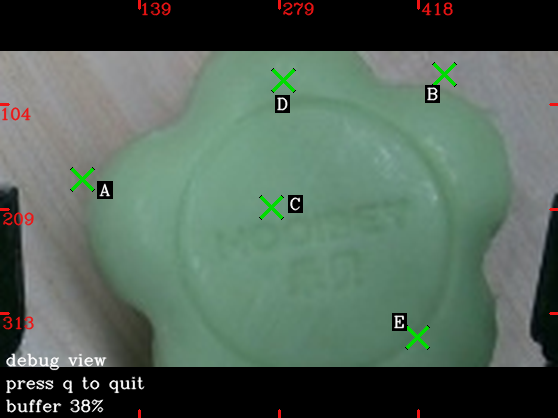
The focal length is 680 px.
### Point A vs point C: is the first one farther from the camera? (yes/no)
yes

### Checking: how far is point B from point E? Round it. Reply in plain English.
About 0.06 metres, straight-line.

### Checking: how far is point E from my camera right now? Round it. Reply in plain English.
Estimated at 0.10 metres.

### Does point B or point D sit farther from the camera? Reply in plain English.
I think point B.

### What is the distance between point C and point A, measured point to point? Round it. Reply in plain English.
I get 0.05 metres.

